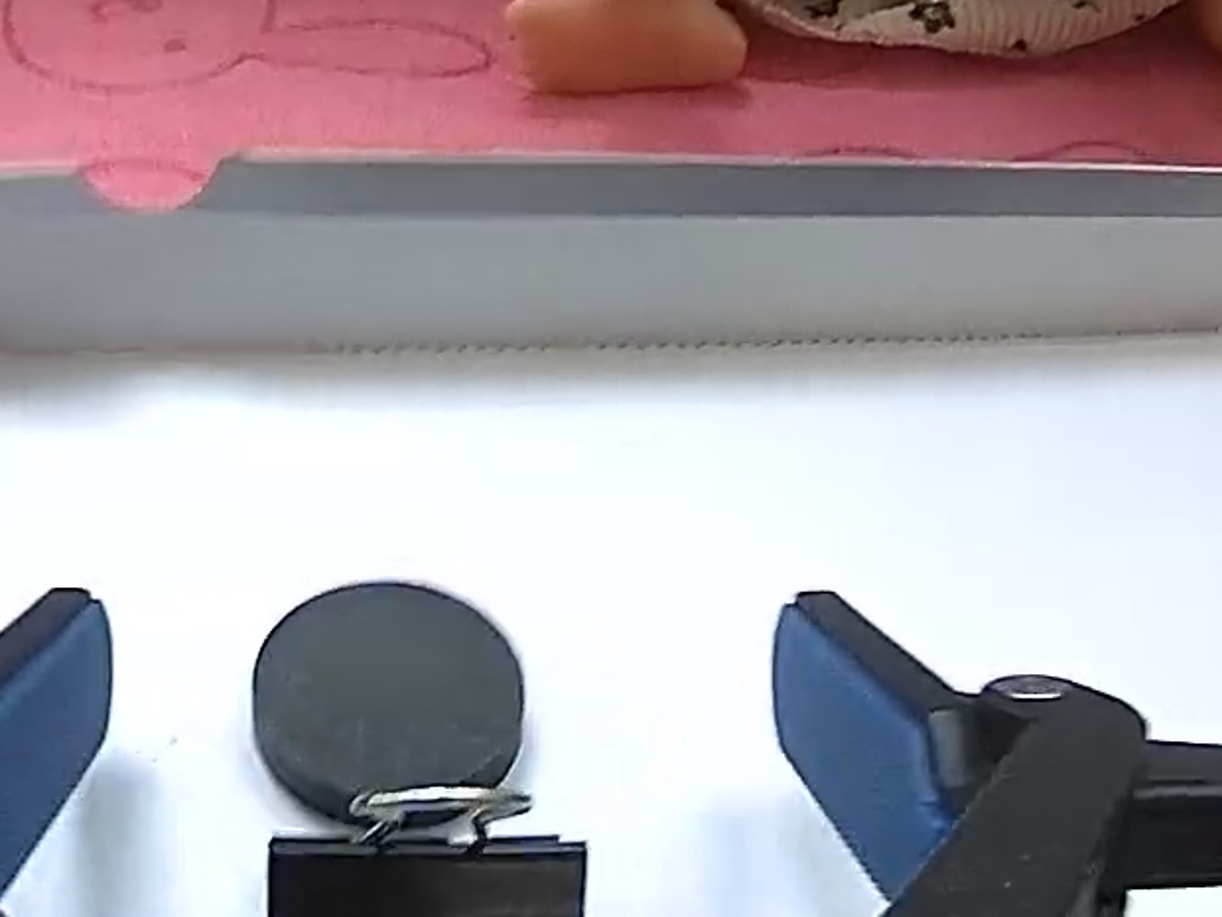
> Quick check: the black disc at (379,687) wider than 2 centimetres?
yes
